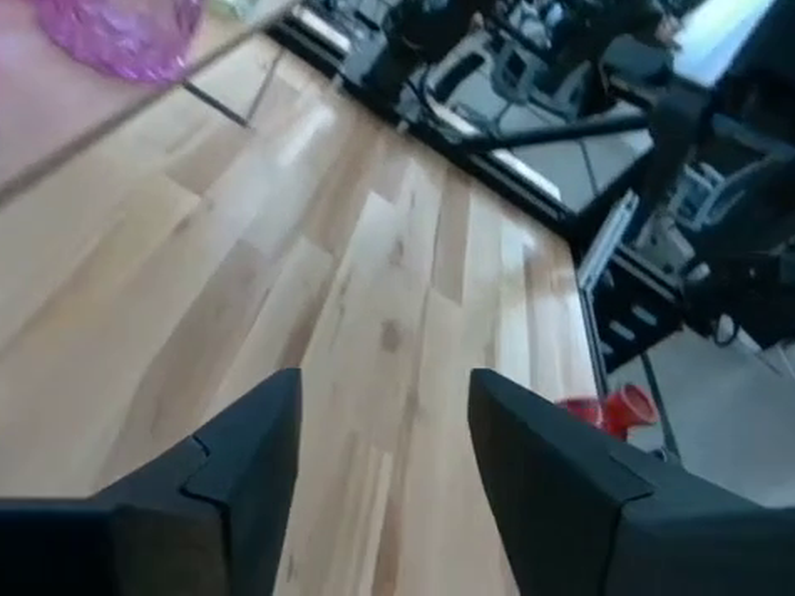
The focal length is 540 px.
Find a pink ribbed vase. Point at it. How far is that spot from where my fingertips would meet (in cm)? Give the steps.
Where the fingertips would meet: pixel (393, 394), depth ≈ 11.0 cm
Pink ribbed vase: pixel (126, 32), depth ≈ 23.6 cm
Ahead = object depth − fingertip depth = 23.6 − 11.0 = 12.6 cm
Right of the fingertips ≈ -10.5 cm
Down from the fingertips ≈ -13.6 cm
Straight-line distance = √(ahead² + right² + down²) = √(12.6² + (-10.5)² + (-13.6)²) = 21.3 cm
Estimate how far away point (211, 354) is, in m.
0.358
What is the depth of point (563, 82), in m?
2.753
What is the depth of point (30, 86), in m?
0.213
